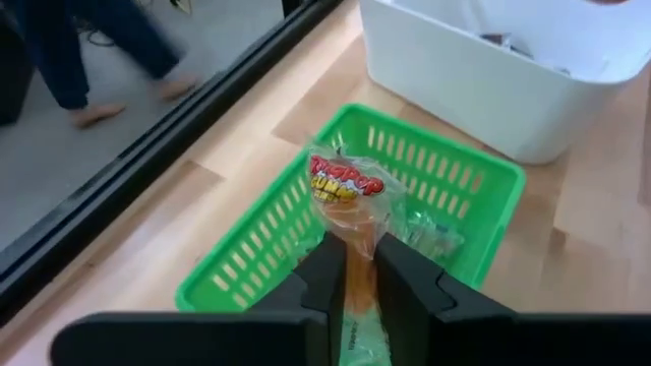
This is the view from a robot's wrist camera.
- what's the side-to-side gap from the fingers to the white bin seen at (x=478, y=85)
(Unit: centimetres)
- right by 9.1 centimetres
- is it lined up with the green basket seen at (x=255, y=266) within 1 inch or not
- no
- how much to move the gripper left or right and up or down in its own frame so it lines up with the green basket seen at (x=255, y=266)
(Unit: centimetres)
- left by 5.1 centimetres and down by 5.0 centimetres
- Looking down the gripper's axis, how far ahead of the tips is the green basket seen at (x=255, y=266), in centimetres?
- 6.1 centimetres
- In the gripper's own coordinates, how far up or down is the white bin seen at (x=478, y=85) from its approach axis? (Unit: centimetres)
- up by 4.3 centimetres
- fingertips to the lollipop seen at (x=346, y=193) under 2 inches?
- yes
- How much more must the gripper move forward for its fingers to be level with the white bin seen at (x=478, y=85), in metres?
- 0.134 metres
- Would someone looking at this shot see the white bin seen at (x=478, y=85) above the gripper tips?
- yes
